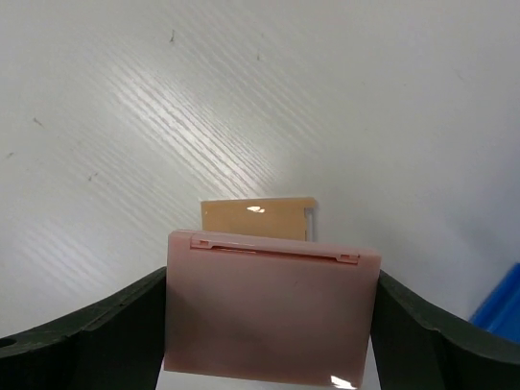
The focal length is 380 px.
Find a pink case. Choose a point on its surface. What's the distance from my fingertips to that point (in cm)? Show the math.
Where the fingertips would meet: at (269, 276), depth ≈ 14.9 cm
Pink case: at (267, 309), depth ≈ 12.6 cm
Ahead = object depth − fingertip depth = 12.6 − 14.9 = -2.3 cm
Right of the fingertips ≈ 0.0 cm
Down from the fingertips ≈ 0.8 cm
Straight-line distance = √(ahead² + right² + down²) = √((-2.3)² + 0.0² + 0.8²) = 2.4 cm
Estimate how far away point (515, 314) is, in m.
0.201
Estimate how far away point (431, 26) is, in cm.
22.2
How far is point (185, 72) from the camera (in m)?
0.223
